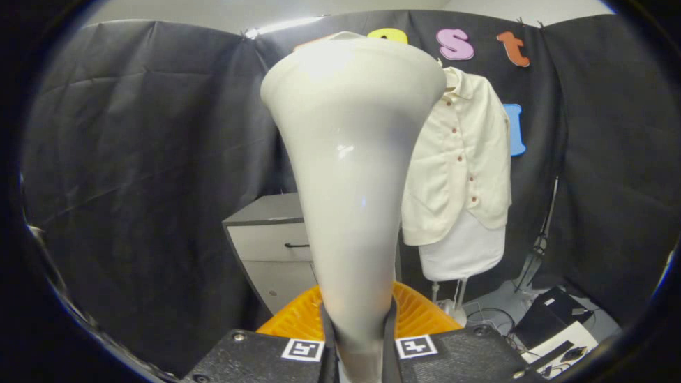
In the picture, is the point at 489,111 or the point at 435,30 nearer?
the point at 489,111

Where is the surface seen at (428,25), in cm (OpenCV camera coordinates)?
(40.3, -93.5, 76.2)

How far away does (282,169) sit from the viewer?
3.378 feet

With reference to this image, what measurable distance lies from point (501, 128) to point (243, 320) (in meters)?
1.241

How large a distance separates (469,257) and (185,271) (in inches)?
37.56

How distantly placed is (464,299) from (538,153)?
118.9cm

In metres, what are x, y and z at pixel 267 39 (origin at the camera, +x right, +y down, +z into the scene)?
(-0.404, -0.896, 0.887)

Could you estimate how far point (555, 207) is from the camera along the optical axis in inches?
36.60

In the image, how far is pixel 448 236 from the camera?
666 mm

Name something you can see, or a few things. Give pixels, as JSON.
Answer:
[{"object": "upright garment steamer", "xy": [352, 164]}]

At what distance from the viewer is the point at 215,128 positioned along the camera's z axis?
713 mm

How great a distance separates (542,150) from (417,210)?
880 millimetres

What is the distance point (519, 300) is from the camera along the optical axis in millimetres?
1052

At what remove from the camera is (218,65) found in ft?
2.255

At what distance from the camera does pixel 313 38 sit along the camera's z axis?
868 mm

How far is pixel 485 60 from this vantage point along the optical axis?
2.497ft

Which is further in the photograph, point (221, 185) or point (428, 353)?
point (221, 185)

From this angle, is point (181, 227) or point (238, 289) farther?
point (238, 289)
